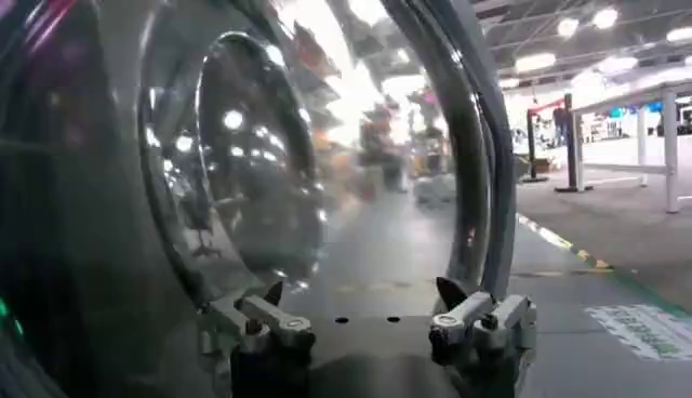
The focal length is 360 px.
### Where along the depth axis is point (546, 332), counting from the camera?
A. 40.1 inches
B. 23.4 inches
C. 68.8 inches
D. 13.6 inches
A

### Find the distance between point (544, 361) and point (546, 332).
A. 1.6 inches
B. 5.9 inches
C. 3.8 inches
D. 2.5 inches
B

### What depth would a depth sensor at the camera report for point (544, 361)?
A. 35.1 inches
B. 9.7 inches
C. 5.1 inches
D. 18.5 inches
A

